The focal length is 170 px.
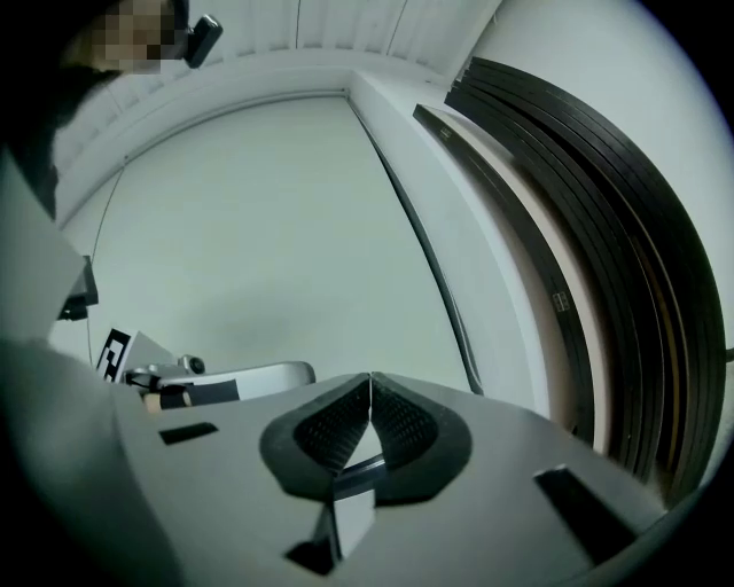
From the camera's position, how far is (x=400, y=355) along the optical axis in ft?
1.970

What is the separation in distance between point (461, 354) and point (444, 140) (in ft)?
2.849

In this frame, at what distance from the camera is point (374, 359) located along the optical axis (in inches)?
22.70

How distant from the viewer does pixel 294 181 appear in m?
0.660

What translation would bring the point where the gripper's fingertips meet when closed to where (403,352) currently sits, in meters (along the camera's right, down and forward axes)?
(0.134, 0.173, 0.499)

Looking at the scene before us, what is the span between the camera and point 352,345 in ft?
1.890

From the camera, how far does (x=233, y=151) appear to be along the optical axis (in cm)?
62.2

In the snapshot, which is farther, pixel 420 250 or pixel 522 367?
pixel 420 250

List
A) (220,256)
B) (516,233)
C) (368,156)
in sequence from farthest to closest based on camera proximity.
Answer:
(368,156)
(220,256)
(516,233)

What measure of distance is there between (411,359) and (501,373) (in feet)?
1.144

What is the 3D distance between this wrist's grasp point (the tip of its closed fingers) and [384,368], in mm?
526

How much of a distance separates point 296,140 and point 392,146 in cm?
50.7

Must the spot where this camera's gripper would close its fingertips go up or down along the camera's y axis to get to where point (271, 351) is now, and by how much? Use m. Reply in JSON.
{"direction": "down", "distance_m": 0.150}

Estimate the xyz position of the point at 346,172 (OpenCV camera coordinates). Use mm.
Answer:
(-101, -560, 726)

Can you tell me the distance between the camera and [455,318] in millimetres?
669

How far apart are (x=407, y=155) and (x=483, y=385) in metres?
1.060

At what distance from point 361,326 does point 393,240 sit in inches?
14.68

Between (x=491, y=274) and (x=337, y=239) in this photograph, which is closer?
(x=491, y=274)

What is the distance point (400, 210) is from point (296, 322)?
0.644 metres

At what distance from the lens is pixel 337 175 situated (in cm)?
71.1

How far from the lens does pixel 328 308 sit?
0.588 m

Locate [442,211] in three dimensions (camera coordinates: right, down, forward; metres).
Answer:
(0.282, -0.302, 0.600)

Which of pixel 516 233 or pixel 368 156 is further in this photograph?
pixel 368 156

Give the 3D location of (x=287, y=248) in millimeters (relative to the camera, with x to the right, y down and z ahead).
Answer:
(-301, -158, 601)

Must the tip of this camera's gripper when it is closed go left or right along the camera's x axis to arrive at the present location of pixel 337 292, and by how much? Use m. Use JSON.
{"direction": "left", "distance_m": 0.101}

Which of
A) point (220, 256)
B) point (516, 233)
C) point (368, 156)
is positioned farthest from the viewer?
point (368, 156)

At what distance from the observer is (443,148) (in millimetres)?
522
